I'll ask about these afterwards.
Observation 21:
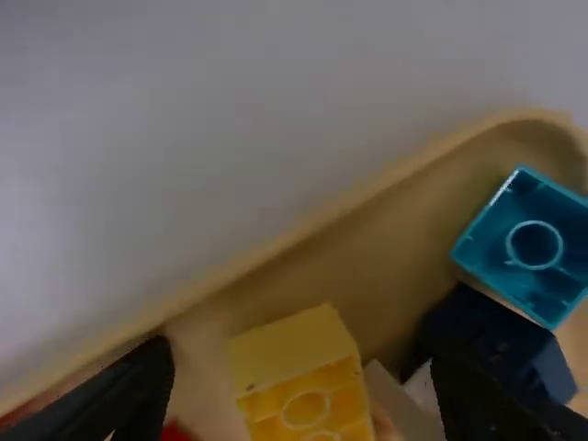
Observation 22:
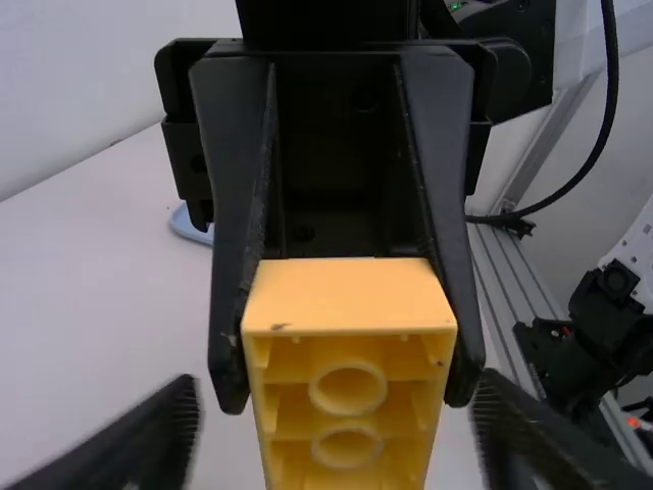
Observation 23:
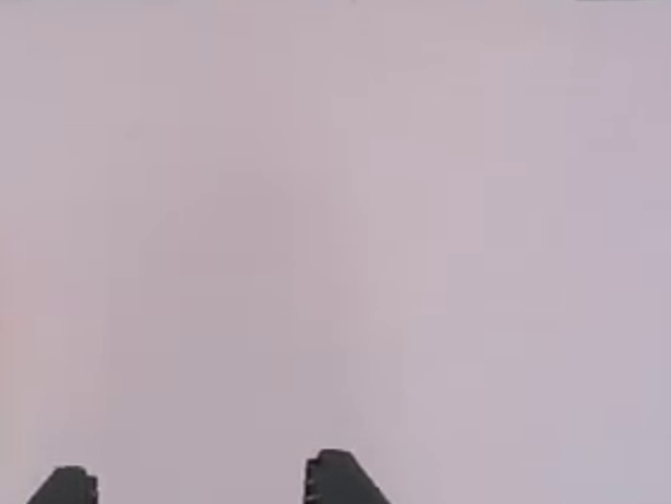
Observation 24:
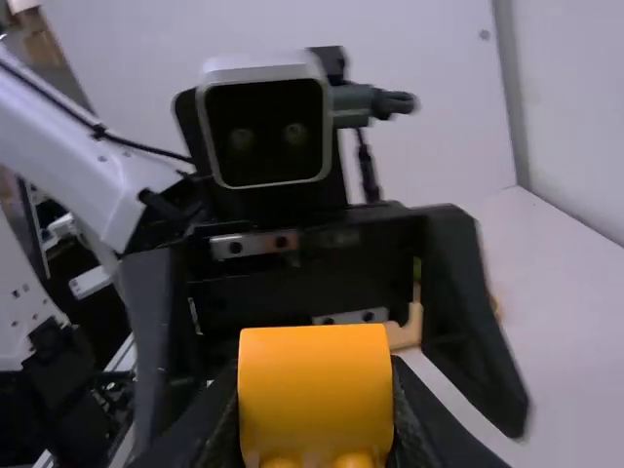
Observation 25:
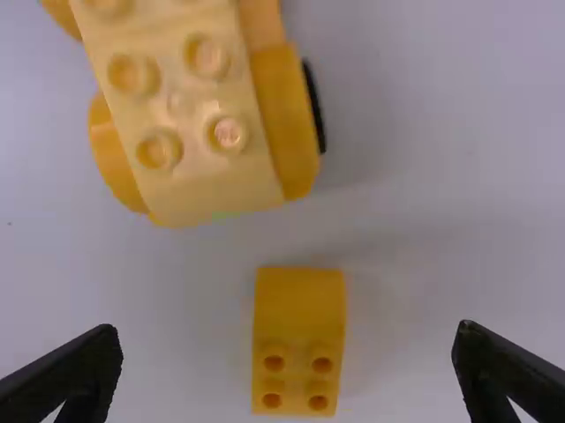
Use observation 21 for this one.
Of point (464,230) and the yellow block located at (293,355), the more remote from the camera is point (464,230).
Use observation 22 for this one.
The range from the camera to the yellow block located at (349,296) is 6.6 cm.
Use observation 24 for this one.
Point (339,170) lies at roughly 16.8 cm from the camera.
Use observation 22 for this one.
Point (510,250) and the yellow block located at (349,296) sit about 79.1 cm from each other.
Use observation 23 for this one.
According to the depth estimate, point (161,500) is 31.4 cm from the camera.
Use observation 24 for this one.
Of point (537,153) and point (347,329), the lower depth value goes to point (347,329).
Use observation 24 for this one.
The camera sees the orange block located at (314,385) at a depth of 7.8 cm.
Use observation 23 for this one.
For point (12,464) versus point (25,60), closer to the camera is point (12,464).
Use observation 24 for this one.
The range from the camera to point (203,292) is 16.5 cm.
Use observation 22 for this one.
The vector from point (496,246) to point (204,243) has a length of 54.2 cm.
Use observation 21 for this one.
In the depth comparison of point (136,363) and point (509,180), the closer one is point (136,363).
